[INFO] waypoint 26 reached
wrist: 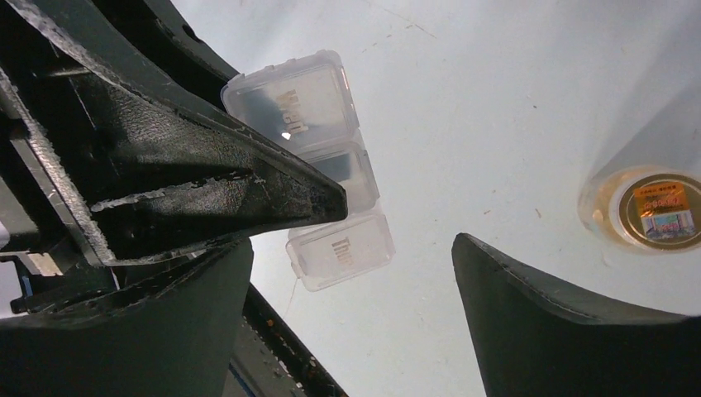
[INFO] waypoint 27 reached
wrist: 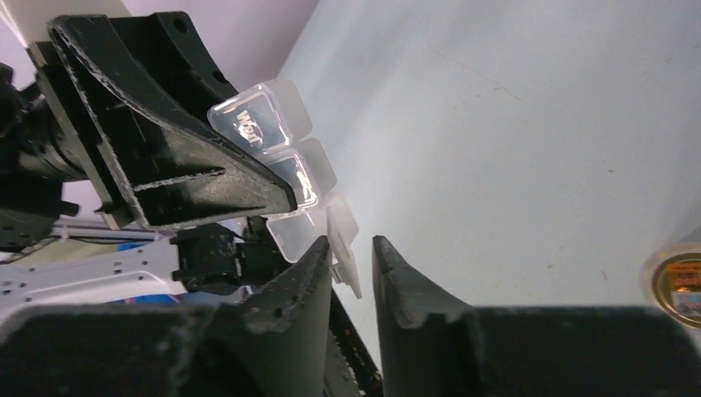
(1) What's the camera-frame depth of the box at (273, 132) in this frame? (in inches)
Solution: 6.0 in
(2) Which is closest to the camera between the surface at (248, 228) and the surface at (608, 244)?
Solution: the surface at (608, 244)
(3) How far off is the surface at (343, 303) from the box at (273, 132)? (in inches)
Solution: 13.4 in
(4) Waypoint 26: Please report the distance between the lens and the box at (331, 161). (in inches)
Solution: 4.9 in
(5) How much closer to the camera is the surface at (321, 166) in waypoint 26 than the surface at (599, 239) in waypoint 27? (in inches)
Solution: 6.0 in
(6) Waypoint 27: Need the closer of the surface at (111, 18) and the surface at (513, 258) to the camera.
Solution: the surface at (111, 18)
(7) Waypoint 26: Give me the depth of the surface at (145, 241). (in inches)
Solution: 4.9 in
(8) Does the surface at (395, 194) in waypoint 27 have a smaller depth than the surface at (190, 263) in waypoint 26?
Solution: no
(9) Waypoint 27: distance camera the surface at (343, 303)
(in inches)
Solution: 17.8 in
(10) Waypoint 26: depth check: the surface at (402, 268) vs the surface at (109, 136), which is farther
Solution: the surface at (402, 268)
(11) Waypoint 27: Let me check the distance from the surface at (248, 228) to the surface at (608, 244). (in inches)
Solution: 19.5 in
